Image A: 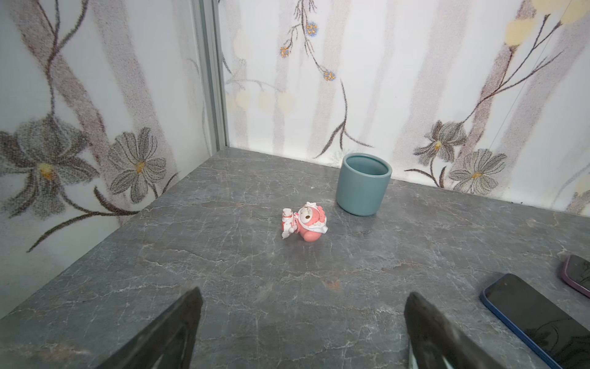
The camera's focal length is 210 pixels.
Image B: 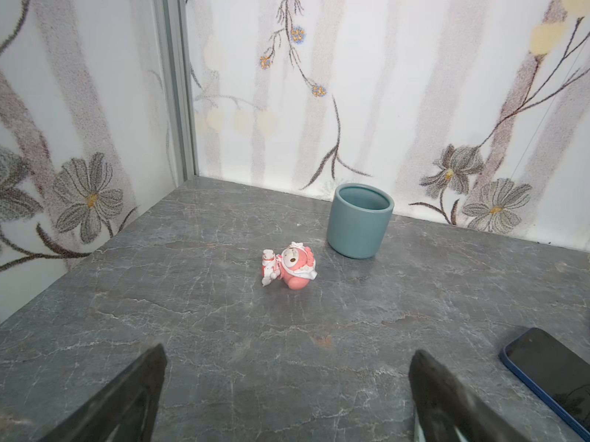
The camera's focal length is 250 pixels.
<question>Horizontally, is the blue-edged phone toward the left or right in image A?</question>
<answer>right</answer>
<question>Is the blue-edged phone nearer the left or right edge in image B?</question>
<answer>right</answer>
